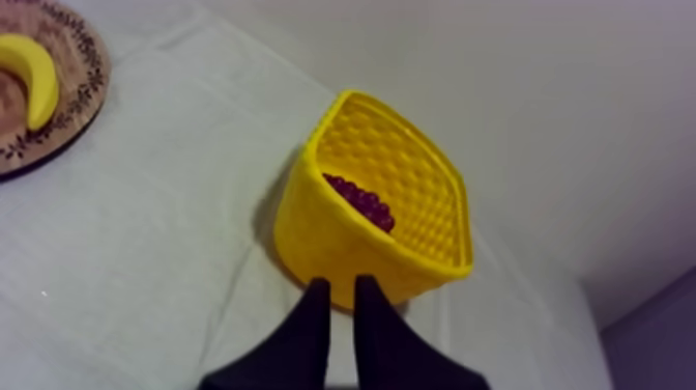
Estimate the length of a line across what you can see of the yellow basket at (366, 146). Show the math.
Real span ≈ 16.7 cm
Edge pixels: (296, 160), (463, 276)
Apparent span = √((463 − 296)² + (276 − 160)²) = 203 px
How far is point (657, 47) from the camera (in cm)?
52.4
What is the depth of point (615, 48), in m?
0.547
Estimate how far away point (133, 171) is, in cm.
31.4
